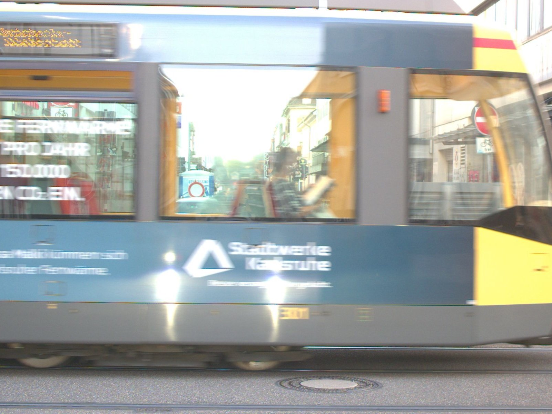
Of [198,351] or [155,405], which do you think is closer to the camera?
[155,405]

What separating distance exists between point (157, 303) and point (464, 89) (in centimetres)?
414

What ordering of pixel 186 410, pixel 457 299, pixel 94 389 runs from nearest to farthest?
1. pixel 186 410
2. pixel 94 389
3. pixel 457 299

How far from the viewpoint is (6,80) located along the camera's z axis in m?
11.6

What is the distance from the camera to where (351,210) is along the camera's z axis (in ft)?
32.1

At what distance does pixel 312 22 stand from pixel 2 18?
2.48 m

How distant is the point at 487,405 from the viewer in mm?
8646

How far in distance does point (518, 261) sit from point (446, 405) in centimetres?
167

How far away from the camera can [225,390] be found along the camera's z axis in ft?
29.8

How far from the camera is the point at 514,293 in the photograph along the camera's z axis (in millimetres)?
9731

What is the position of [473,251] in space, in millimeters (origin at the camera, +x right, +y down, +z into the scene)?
(1606, 362, 9633)

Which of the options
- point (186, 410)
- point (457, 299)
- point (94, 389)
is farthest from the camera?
point (457, 299)

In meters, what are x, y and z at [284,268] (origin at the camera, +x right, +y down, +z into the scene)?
(0.07, 0.49, 9.44)

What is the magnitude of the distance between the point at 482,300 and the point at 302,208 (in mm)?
1638

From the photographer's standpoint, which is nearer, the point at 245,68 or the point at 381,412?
the point at 381,412

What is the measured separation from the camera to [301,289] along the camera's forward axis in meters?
9.50

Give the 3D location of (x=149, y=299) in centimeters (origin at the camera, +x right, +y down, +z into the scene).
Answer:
(-101, 73, 943)

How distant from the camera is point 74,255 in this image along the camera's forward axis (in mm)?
9410

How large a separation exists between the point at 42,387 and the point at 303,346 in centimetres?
207

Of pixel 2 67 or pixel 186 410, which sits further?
pixel 2 67

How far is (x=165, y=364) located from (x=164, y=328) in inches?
24.0

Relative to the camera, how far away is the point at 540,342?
973cm

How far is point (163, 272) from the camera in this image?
30.9ft
